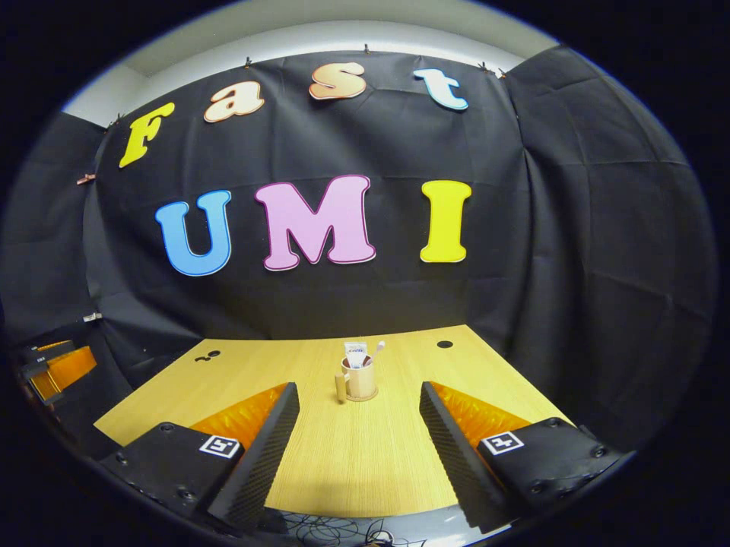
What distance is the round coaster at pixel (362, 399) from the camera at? Approximately 20.0 inches
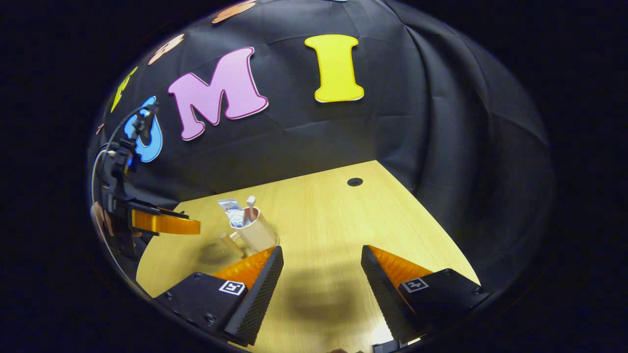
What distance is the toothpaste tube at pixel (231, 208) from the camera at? Approximately 10.7 inches
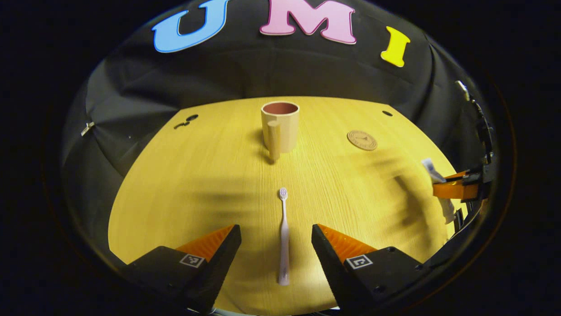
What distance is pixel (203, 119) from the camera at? Approximately 18.0 inches
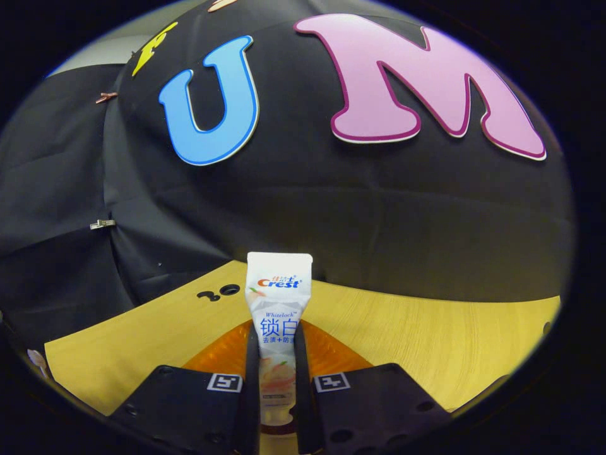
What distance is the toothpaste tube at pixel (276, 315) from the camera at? Approximately 4.6 inches
